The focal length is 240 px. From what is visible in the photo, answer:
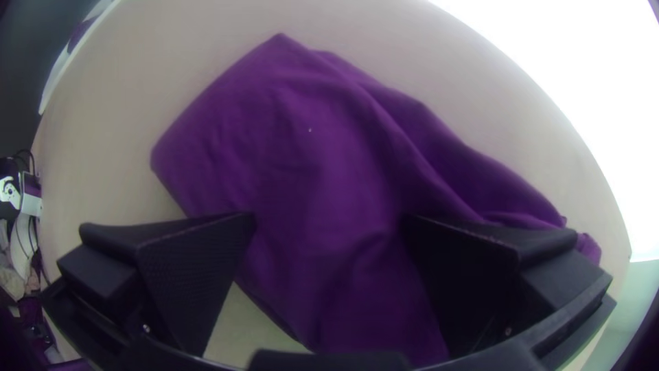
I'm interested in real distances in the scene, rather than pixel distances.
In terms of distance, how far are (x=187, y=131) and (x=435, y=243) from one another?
0.125m

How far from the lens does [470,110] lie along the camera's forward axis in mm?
170

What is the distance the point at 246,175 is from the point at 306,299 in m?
0.063

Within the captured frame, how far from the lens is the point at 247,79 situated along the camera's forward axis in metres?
0.115

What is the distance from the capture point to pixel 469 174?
0.096m

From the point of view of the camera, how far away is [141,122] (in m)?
0.186

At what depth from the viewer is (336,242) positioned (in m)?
0.095

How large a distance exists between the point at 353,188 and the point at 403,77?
0.400 ft

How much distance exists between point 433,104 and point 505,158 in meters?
0.079

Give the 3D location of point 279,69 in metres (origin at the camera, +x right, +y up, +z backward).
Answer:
(-0.027, 0.047, -0.118)

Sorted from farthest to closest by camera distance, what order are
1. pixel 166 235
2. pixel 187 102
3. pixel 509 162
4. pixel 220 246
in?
pixel 187 102, pixel 509 162, pixel 220 246, pixel 166 235

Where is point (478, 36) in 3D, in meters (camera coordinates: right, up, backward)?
(0.159, 0.131, -0.192)

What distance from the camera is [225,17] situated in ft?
0.709

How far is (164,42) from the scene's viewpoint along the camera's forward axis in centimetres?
21.7

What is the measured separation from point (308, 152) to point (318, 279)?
5.6 cm

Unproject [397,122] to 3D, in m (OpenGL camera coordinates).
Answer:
(0.033, 0.017, -0.110)

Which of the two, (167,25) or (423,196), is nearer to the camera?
(423,196)

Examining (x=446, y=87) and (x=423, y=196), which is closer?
(x=423, y=196)

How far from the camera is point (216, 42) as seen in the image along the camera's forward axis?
8.08 inches

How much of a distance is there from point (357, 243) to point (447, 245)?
1.60 inches

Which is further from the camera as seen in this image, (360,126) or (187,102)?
(187,102)

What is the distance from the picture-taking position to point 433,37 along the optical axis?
19.2 cm

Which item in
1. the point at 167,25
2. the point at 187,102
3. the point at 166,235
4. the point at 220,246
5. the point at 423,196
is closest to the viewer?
the point at 166,235
